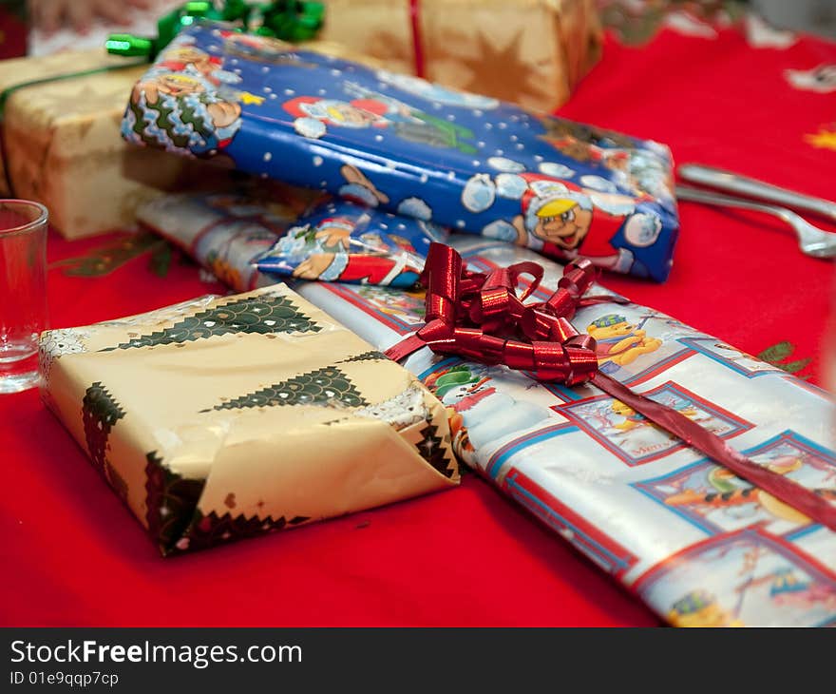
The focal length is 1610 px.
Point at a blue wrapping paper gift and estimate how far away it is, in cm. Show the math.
Location: (411, 149)
Opposite edges: (145, 77), (677, 218)
Span in pixels = √((677 − 145)² + (218 − 77)²) = 550 px
Physical span ≈ 27.7 cm
Distance from the camera = focal length × physical span / span in pixels = 1610 × 27.7 / 550 = 81.1 cm
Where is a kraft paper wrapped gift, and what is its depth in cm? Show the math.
Location: (243, 415)
Opposite edges: (44, 390), (448, 444)
Span in pixels = √((448 − 44)² + (444 − 390)²) = 408 px
Physical span ≈ 16.1 cm
Distance from the camera = focal length × physical span / span in pixels = 1610 × 16.1 / 408 = 63.5 cm
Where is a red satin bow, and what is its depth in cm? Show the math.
Location: (504, 318)
Opposite edges: (427, 300), (594, 340)
Span in pixels = √((594 − 427)² + (340 − 300)²) = 172 px
Physical span ≈ 7.5 cm
Distance from the camera = focal length × physical span / span in pixels = 1610 × 7.5 / 172 = 70.2 cm
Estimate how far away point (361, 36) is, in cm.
107.0
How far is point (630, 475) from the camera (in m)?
0.622
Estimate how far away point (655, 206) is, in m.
0.817
